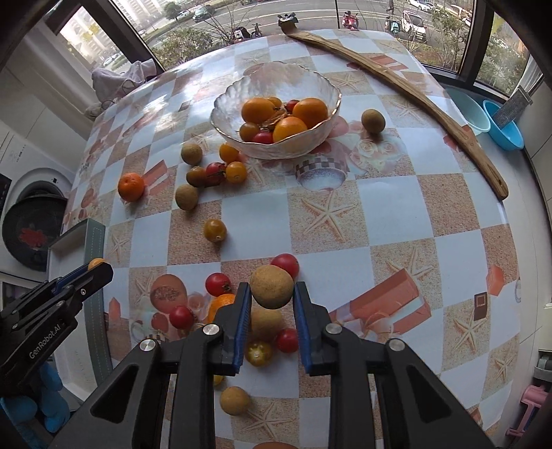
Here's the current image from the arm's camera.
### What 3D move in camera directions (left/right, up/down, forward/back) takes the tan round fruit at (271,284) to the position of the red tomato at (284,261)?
right 1.0cm, up 0.6cm, forward 5.0cm

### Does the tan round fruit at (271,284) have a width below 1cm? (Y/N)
N

